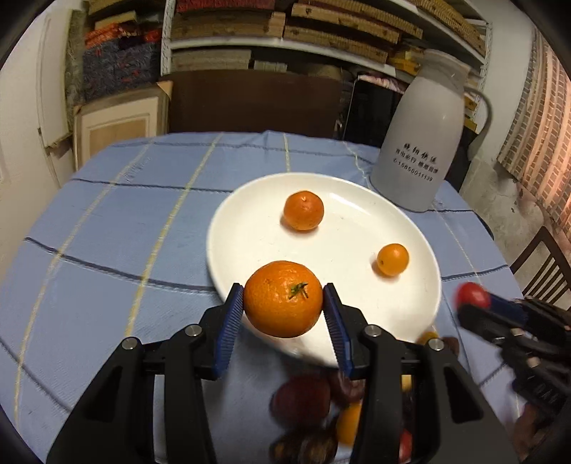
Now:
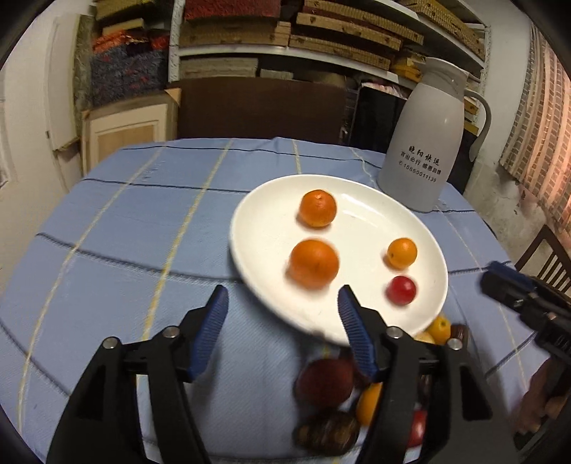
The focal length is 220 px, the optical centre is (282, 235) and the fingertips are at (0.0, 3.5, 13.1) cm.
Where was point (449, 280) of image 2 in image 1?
[442, 287]
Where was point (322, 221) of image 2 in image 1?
[308, 225]
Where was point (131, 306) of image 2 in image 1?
[113, 314]
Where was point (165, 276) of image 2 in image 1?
[145, 284]
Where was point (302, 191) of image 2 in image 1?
[287, 191]
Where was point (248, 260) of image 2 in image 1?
[227, 267]
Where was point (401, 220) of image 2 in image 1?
[393, 223]
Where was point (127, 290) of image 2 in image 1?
[109, 297]
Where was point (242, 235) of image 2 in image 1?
[222, 239]
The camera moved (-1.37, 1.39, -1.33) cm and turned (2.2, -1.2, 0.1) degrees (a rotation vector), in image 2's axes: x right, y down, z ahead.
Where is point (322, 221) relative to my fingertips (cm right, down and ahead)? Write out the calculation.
In image 1: (308, 225)
Lens distortion: small
With the camera's turn undone = (308, 225) rotated by (-2.2, 1.2, -0.1) degrees = (313, 233)
Parallax in y = 233 - 221 = 12 px
Pixels from centre = 233 - 235 = -2 px
Depth = (focal length * move down - pixels from centre * move ahead) / parallax = (220 * 1.39 - (-2) * (-1.33)) / 12 = (305.8 - 2.66) / 12 = 303.14 / 12 = 25.3 cm
Right of the camera = (x - centre x) * depth / focal length = (322 - 282) * 25.3 / 220 = 4.6 cm
Down from the camera = (y - centre y) * depth / focal length = (221 - 235) * 25.3 / 220 = -1.6 cm
Offset = (right, down, depth) - fingertips = (4.6, -1.6, 25.3) - (0.0, 3.5, 13.1) = (4.6, -5.1, 12.2) cm
If I closed now, would that point be between the fingertips? no
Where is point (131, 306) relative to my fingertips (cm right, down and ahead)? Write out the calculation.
In image 1: (113, 314)
Lens distortion: too large to triangulate
Estimated depth ≈ 16.8 cm
Right of the camera ≈ -14.5 cm
Down from the camera ≈ 6.8 cm
Offset = (right, down, depth) - fingertips = (-14.5, 6.8, 16.8) - (0.0, 3.5, 13.1) = (-14.5, 3.3, 3.7) cm
If I closed now, would that point be between the fingertips? no
